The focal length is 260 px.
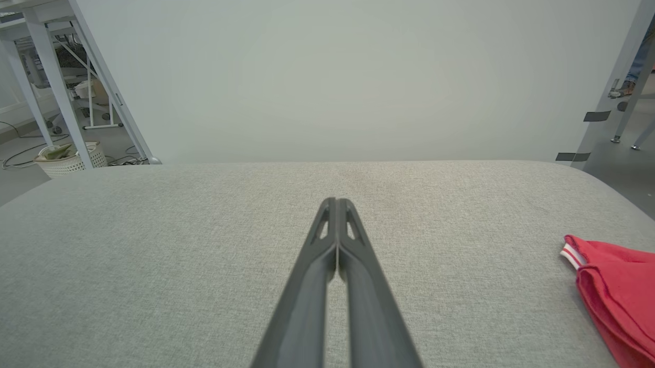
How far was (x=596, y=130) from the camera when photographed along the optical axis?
20.07 inches

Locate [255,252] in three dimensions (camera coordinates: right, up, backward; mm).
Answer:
(-79, -76, -284)

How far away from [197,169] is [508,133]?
2.147 ft

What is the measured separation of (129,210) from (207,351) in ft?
0.904

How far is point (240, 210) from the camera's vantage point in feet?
1.149

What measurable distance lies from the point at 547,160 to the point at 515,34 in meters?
0.295

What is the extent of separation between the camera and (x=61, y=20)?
0.708 metres

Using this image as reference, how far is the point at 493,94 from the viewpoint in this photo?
0.517 m

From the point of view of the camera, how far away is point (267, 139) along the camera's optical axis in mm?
710

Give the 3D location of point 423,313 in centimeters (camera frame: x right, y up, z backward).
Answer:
(8.1, -10.9, -21.7)

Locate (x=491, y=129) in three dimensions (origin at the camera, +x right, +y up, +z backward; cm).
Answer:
(36.0, 11.9, -55.8)

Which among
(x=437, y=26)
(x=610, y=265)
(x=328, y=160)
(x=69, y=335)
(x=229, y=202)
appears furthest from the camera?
(x=328, y=160)

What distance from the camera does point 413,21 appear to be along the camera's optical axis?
18.76 inches

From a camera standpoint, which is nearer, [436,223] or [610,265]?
[610,265]

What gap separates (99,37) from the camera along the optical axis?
0.644 m

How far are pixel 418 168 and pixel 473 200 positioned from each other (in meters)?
0.110

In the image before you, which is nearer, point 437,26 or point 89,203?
point 89,203

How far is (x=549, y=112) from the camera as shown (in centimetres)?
51.3

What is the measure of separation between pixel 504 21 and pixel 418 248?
45.6 cm

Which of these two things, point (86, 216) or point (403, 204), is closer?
point (403, 204)

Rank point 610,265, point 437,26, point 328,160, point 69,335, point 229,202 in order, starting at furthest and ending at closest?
point 328,160
point 437,26
point 229,202
point 69,335
point 610,265

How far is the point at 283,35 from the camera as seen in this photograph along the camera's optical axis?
0.544 metres
